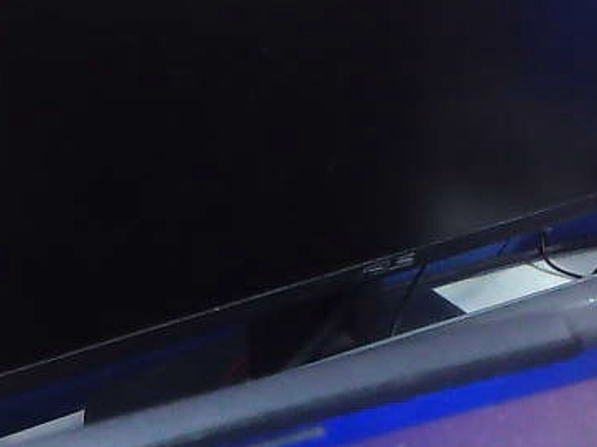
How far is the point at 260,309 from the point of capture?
0.323 m

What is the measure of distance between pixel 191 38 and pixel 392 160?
107 millimetres

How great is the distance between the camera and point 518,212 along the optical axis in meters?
0.366

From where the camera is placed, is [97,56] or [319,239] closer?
[97,56]

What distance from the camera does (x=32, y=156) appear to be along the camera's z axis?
0.790ft

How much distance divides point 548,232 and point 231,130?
419 millimetres

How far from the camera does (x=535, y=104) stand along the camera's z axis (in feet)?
1.095

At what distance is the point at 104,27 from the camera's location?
230 millimetres

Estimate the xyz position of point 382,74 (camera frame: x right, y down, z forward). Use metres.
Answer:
(0.032, -0.058, 0.288)

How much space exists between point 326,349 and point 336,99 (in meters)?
0.167

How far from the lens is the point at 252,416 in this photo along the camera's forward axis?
112 millimetres

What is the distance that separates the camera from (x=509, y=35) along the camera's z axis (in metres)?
0.307

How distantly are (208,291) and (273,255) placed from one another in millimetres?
31

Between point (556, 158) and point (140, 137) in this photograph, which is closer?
point (140, 137)

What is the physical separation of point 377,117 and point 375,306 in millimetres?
145

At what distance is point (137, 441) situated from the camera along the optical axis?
0.104 m

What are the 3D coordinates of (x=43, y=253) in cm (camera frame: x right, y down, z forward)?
(-9.0, 1.1, 26.1)

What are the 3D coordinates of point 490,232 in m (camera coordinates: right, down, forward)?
(0.092, 0.004, 0.365)

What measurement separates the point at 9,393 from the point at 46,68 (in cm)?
13.0

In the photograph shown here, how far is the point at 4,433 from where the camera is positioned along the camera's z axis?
0.448 m
